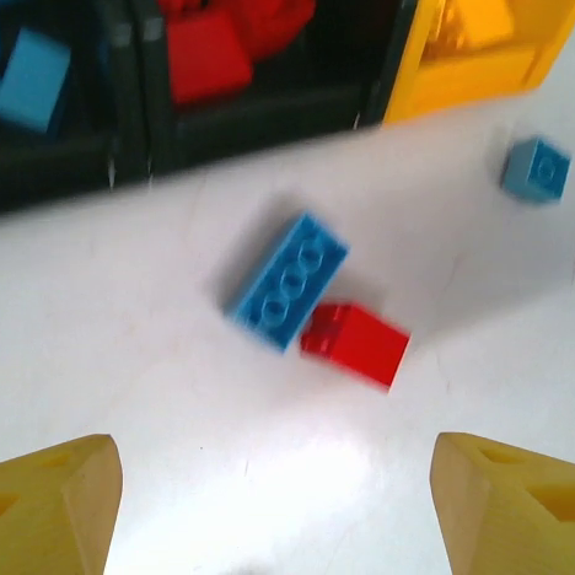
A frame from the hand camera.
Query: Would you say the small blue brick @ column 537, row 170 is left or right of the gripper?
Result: Right for the small blue brick @ column 537, row 170.
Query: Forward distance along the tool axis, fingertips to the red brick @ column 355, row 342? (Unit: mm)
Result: Around 129 millimetres forward.
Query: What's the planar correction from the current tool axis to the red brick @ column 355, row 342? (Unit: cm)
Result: The in-plane displacement from the gripper axis to the red brick @ column 355, row 342 amounts to 4.0 centimetres to the right and 5.7 centimetres down.
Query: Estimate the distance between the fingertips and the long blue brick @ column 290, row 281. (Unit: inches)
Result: Roughly 5.8 inches.
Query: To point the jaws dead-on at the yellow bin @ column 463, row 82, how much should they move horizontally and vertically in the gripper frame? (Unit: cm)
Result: The in-plane displacement from the gripper axis to the yellow bin @ column 463, row 82 amounts to 10.1 centimetres to the right and 5.6 centimetres up.
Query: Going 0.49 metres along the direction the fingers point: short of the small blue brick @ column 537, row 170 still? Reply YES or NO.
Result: NO
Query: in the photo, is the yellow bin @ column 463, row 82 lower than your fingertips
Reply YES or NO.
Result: NO.
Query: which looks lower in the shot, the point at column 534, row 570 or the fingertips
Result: The point at column 534, row 570 is lower in the shot.
